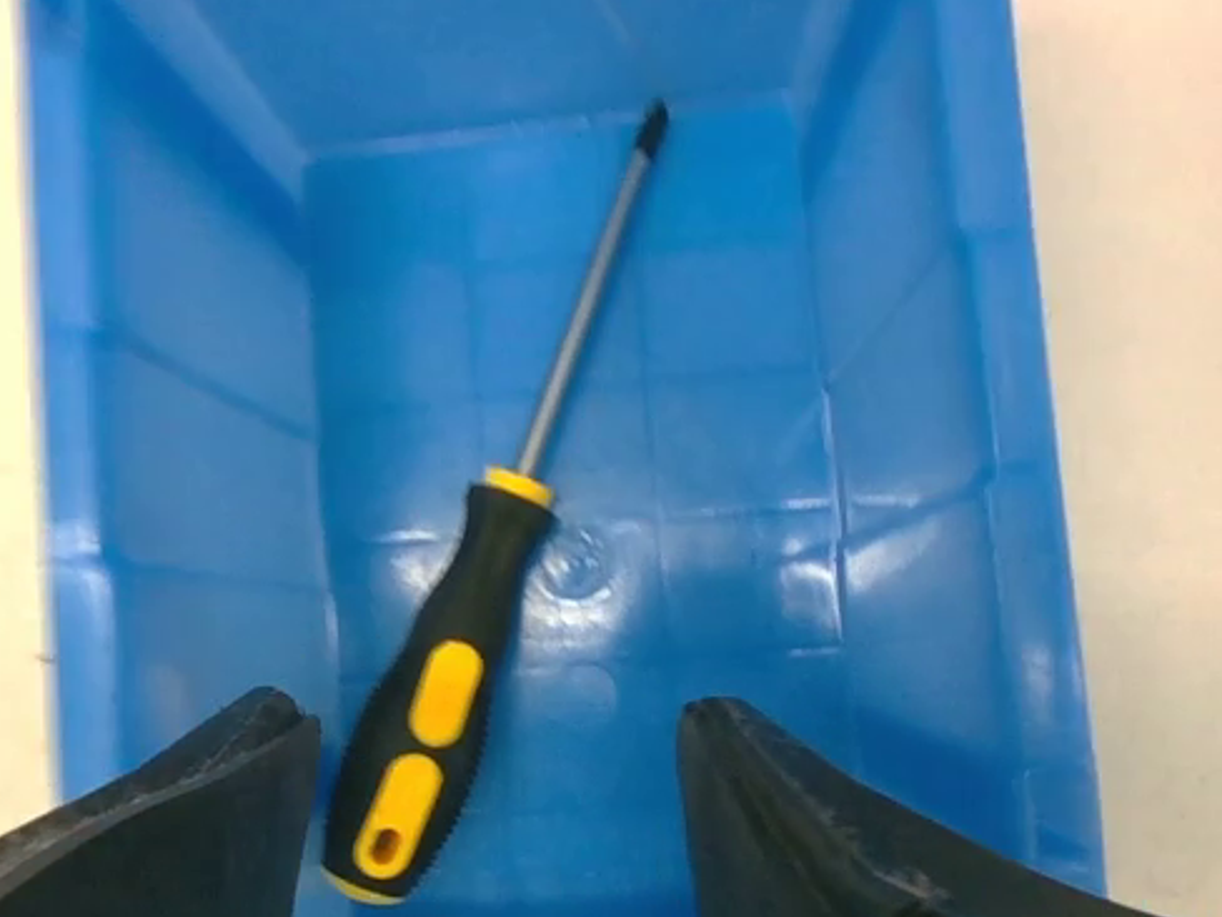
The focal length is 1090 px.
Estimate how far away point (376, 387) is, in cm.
27.1
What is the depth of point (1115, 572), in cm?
25.1
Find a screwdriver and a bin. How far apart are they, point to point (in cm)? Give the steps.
Screwdriver: at (414, 752), depth: about 24.0 cm
Bin: at (331, 146), depth: about 27.0 cm
Gap across the image: about 14.8 cm
Depth gap = 27.0 - 24.0 = 3.0 cm
Distance = sqrt(gap across the image^2 + depth gap^2) = sqrt(14.8^2 + 3.0^2) = 15.1 cm
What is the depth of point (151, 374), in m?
0.185
